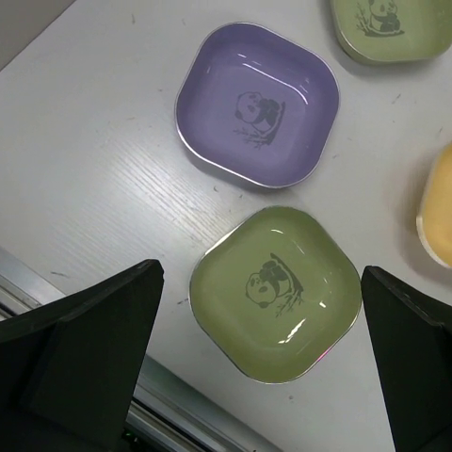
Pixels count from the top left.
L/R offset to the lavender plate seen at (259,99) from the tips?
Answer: Left 0.5in.
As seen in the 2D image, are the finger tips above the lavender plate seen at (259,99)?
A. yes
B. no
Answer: B. no
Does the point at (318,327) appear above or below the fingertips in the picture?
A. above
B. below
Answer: B. below
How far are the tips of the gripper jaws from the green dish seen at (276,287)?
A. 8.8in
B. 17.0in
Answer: A. 8.8in
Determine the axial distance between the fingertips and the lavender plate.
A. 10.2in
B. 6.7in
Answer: A. 10.2in
